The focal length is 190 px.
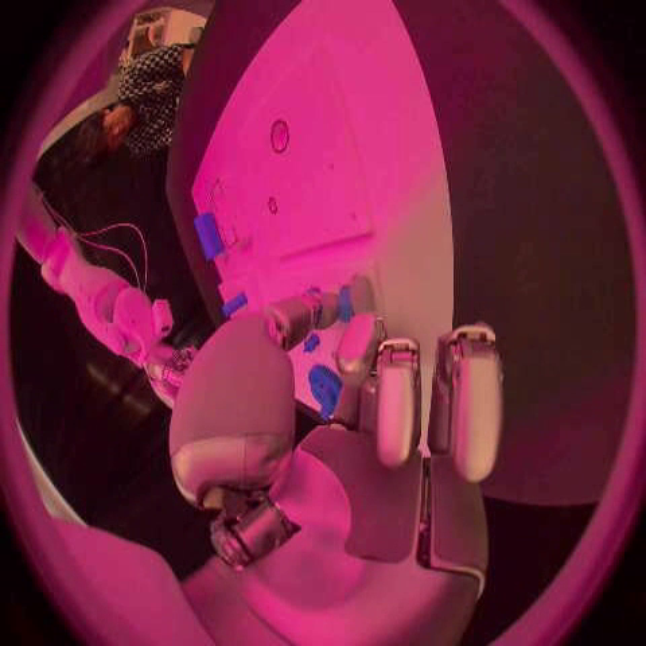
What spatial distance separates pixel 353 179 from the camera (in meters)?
0.109

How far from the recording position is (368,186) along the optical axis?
108 millimetres

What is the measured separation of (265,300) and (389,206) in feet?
0.617

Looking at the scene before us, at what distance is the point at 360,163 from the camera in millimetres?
103

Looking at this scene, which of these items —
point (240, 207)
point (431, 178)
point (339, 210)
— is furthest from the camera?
point (240, 207)

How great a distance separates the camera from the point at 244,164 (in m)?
0.153

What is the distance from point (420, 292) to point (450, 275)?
0.024 meters

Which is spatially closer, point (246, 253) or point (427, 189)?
point (427, 189)

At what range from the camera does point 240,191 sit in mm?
174

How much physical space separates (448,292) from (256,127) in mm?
198

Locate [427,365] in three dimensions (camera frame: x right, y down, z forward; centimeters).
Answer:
(8.9, 2.9, 14.4)

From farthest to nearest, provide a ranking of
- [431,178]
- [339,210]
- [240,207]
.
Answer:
1. [240,207]
2. [339,210]
3. [431,178]

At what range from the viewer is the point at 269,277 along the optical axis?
0.705 feet

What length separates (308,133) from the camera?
0.107 m

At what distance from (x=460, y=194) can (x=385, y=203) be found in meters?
0.050

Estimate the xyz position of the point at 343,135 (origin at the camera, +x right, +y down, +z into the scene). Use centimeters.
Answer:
(1.2, -10.1, 9.7)

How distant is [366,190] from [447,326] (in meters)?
0.099

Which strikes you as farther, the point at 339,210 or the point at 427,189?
the point at 339,210

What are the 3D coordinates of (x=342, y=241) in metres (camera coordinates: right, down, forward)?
(0.013, -0.053, 0.139)

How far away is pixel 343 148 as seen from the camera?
0.332 feet

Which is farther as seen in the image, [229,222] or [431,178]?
[229,222]

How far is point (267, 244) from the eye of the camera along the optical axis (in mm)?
188

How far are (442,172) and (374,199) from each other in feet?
0.154
